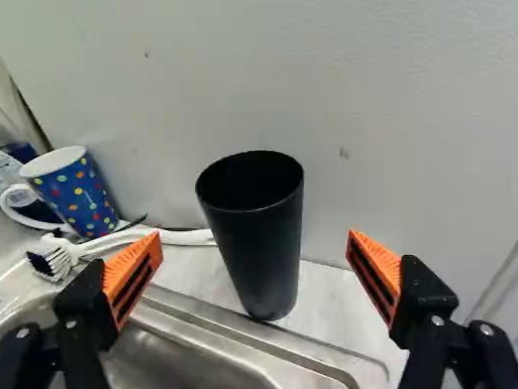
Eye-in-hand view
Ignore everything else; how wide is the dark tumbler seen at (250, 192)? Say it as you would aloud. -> seven centimetres
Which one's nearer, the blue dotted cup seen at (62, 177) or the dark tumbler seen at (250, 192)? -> the dark tumbler
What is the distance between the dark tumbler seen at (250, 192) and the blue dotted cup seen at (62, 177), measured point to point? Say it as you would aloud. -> twenty-eight centimetres
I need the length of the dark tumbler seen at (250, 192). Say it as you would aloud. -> seventeen centimetres
